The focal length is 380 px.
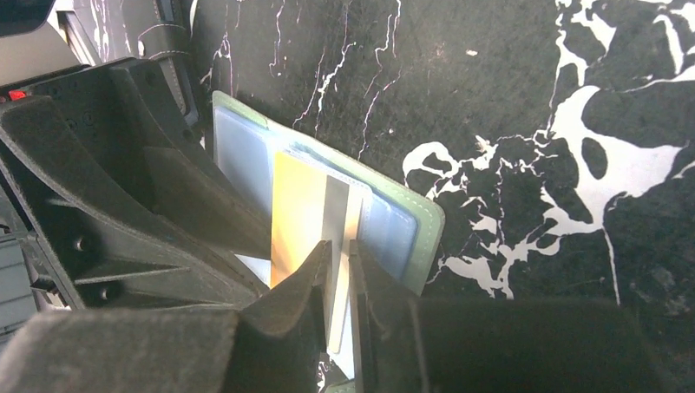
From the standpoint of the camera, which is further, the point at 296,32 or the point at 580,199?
the point at 296,32

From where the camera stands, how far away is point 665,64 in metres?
0.08

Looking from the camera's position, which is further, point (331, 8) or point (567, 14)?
point (331, 8)

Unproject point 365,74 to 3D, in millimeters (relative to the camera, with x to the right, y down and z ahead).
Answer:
(7, -45, 138)

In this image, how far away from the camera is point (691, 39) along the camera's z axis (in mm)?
73

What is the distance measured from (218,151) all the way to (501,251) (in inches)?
6.55

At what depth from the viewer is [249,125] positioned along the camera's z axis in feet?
0.62

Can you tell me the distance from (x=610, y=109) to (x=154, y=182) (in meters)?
0.19

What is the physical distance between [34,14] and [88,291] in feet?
0.39

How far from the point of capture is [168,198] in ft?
0.64

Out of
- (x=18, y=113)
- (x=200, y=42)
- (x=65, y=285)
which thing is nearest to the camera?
(x=18, y=113)

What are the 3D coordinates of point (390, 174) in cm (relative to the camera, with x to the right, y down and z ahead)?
(1.6, -0.8, 14.0)

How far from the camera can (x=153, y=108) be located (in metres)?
0.18

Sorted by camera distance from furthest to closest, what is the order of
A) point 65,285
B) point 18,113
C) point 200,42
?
point 200,42
point 65,285
point 18,113

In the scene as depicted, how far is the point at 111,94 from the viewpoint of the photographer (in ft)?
0.57

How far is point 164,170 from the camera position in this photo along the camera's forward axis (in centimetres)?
18.7

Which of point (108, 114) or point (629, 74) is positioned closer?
point (629, 74)

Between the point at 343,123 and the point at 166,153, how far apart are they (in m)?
0.09

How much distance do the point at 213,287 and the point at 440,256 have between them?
101mm

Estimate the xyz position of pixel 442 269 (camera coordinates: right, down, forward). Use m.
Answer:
(0.033, 0.025, 0.131)

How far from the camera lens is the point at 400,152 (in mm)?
134

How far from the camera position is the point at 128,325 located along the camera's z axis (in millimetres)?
33

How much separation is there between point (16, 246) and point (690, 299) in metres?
3.00
